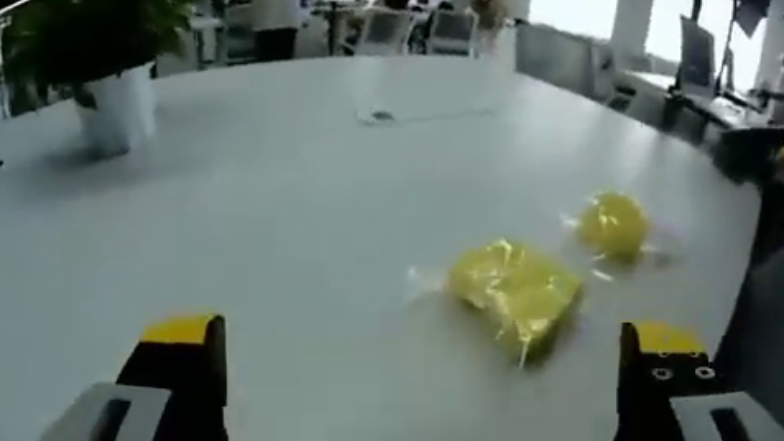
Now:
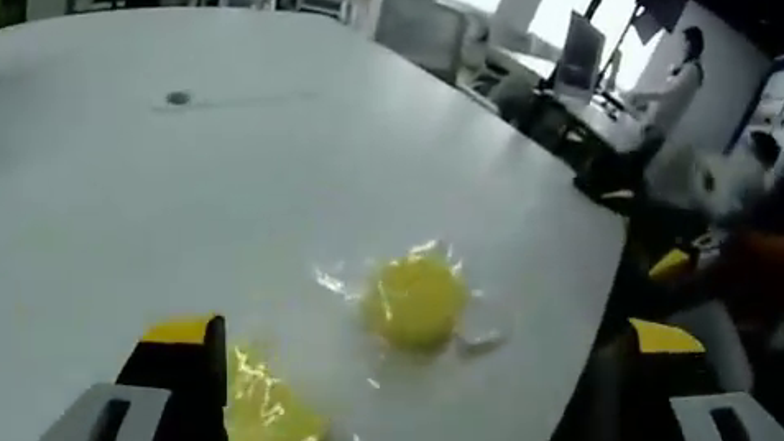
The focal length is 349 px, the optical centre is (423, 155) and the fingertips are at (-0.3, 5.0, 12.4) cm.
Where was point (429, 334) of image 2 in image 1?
[634, 239]
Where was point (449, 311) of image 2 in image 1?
[642, 233]
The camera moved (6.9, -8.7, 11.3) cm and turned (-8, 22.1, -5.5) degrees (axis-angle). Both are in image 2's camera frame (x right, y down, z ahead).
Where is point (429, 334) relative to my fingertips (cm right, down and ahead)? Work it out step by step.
Same point in image 1: (634, 239)
Lens distortion: significant, but it mostly cancels in the depth
With the camera's turn undone = (634, 239) rotated by (8, -22.1, 5.5) degrees = (471, 192)
Disparity in y = 192 - 334 = -142 px
Pixels from centre = 192 - 155 = 37 px
Depth = (focal length × move down - pixels from centre × move ahead) / disparity = (349 × (-8.7) - 37 × 11.3) / (-142) = (-3036.3 - 418.1) / (-142) = -3454.4 / (-142) = 24.3 cm
Right of the camera ≈ 0.5 cm
Down from the camera ≈ 13.7 cm
From the fingertips = (right, down, depth) - fingertips = (0.5, 13.7, 24.3) - (-0.3, 5.0, 12.4) = (0.8, 8.7, 11.9) cm
Between the fingers? no
